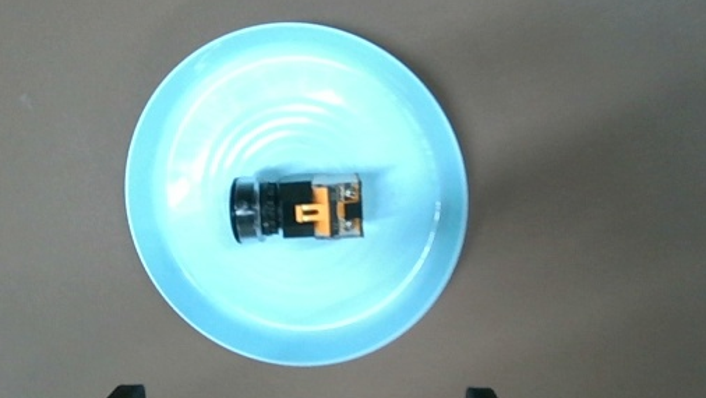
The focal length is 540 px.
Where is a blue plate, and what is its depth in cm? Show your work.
Pixel: (274, 101)
Edges: (296, 23), (296, 365)
Size in the image = 365 − 23 = 342 px
True size ≈ 18.6 cm
Distance = focal length × true size / size in the image = 540 × 18.6 / 342 = 29.4 cm
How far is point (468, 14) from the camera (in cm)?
27.4
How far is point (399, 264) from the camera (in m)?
0.298
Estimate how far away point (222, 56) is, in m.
0.282
